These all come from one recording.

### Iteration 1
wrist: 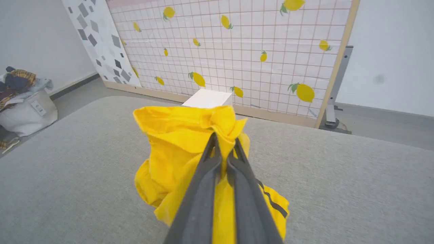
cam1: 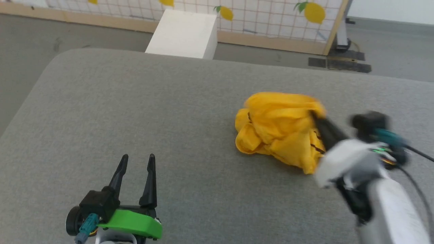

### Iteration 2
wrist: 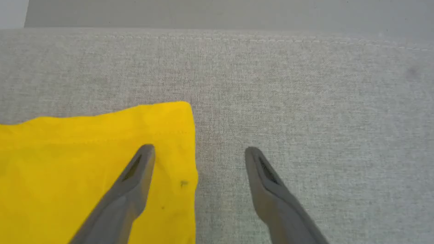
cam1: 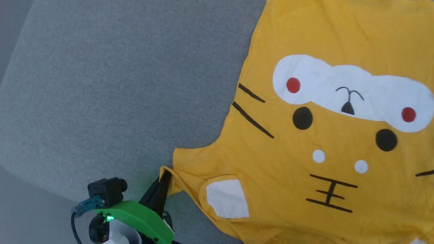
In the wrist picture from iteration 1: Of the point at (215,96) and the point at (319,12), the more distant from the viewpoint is the point at (215,96).
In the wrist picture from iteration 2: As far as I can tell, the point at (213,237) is 12.9 cm from the camera.
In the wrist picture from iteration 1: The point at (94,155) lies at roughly 35.5 cm from the camera.
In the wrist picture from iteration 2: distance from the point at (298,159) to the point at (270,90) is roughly 4.7 cm
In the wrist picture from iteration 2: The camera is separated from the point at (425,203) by 15.0 cm.
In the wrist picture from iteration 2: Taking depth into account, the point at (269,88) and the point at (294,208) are 9.3 cm apart.
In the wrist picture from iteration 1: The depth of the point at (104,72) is 143.1 cm.
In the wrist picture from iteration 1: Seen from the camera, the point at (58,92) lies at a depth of 157.1 cm.
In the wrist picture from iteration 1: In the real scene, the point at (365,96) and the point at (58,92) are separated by 241.6 cm, point to point.
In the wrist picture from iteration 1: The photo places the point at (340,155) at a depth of 29.5 cm.
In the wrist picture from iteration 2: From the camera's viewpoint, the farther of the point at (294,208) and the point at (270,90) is the point at (270,90).
